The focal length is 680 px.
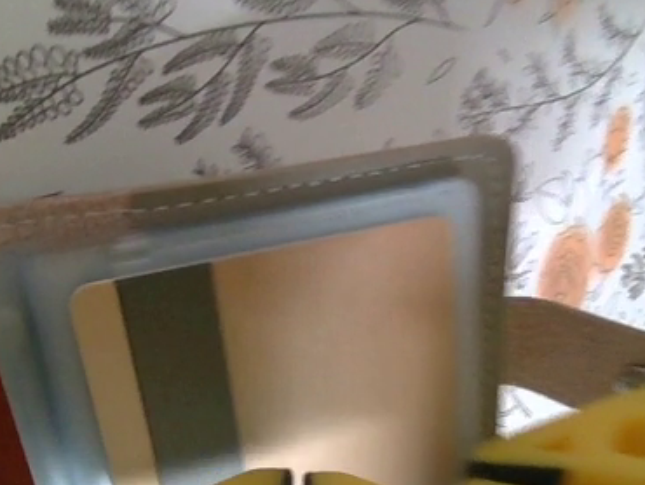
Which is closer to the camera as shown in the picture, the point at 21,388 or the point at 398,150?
the point at 21,388

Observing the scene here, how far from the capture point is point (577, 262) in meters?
0.238

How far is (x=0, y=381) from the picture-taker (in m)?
0.084

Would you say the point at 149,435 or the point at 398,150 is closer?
the point at 149,435

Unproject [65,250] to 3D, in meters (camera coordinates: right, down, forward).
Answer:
(-0.034, 0.001, 0.089)

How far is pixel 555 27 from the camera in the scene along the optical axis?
0.638 ft

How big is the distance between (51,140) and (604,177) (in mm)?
201

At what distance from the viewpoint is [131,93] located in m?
0.101

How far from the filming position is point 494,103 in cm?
17.8

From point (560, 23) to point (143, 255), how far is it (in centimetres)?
15.2

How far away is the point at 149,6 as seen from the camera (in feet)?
0.329

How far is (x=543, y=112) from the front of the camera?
19.9cm

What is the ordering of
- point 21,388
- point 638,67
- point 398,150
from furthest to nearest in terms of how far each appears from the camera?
point 638,67 → point 398,150 → point 21,388

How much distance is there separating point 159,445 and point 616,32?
0.661 feet

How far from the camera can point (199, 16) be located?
0.107 metres

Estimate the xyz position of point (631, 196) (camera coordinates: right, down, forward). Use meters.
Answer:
(0.118, -0.018, 0.265)

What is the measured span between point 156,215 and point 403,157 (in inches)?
2.76

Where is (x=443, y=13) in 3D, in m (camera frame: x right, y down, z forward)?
(0.027, -0.052, 0.155)

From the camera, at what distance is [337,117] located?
0.135 m

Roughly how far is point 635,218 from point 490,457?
193mm

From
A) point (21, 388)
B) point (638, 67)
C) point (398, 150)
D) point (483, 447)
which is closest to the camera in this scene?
point (21, 388)

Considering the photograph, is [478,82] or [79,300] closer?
[79,300]

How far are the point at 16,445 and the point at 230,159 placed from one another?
57 mm
